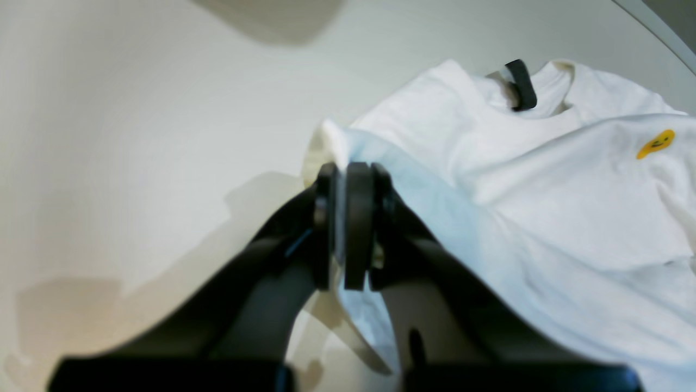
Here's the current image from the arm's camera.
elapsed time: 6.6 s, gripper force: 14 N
is the point at (21, 48) behind the point at (434, 350) depth-wise yep
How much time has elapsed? The elapsed time is 6.6 s.
what is distance of the point at (522, 83) to the camera
Give it in centimetres. 26.1 centimetres
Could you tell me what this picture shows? A dark two-fingered gripper is at the edge of a crumpled white cloth lying on a pale, smooth surface.
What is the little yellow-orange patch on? The white cloth
i need the depth for the point at (548, 209)
Give it in centimetres. 23.6 centimetres
Can you tell how far the point at (168, 152) is from the camera, in centimetres? 18.8 centimetres
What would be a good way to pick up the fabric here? Pinch a raised fold and lift gently
